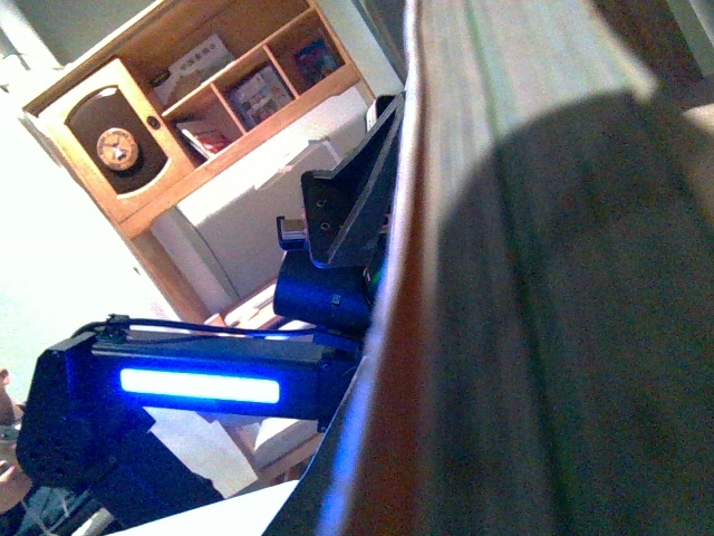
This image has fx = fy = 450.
(1) More than 40 cm between the camera and the spot at (x=78, y=365)?
Solution: no
(2) If you measured from the camera, would the spot at (x=348, y=355) or the spot at (x=602, y=420) be closer?
Solution: The spot at (x=602, y=420) sits closer.
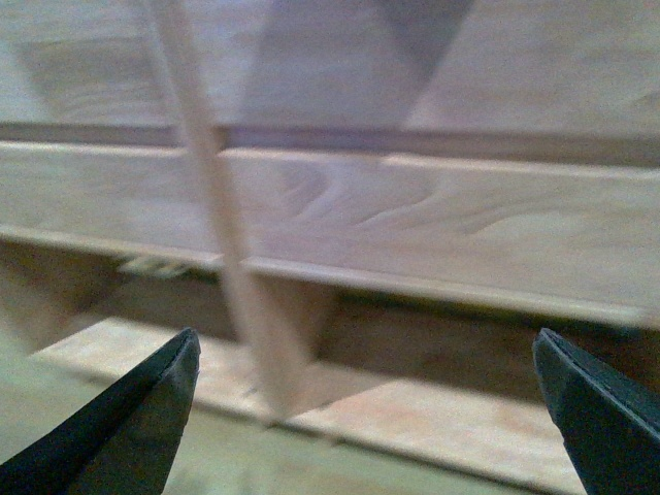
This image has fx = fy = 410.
(3) More than 25 cm between the camera and the spot at (x=263, y=87)?
Solution: yes
(4) If you measured from the camera, would the spot at (x=616, y=433) or the spot at (x=291, y=188) be closer?
Solution: The spot at (x=616, y=433) sits closer.
